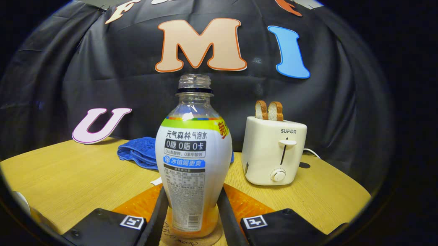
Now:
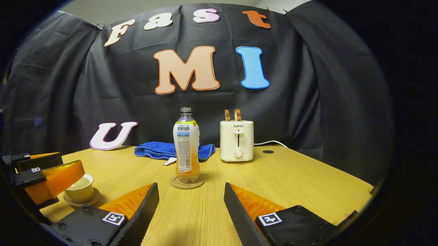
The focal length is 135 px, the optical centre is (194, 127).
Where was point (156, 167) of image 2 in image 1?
[143, 185]
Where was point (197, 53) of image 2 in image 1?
[217, 24]
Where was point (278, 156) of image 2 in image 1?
[317, 173]
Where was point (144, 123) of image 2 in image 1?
[139, 110]
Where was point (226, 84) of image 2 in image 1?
[256, 67]
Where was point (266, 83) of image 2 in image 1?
[306, 73]
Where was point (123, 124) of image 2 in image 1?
[114, 111]
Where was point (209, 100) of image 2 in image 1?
[231, 85]
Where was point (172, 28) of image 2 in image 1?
[185, 1]
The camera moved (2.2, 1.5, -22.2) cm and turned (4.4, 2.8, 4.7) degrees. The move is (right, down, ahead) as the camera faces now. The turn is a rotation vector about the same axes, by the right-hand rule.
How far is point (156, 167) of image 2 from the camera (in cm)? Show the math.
In image 1: (143, 185)
Lens distortion: too large to triangulate
Depth by eye: about 45.5 cm
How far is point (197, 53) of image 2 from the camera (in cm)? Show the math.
In image 1: (217, 24)
Lens distortion: too large to triangulate
Depth by eye: about 68.5 cm
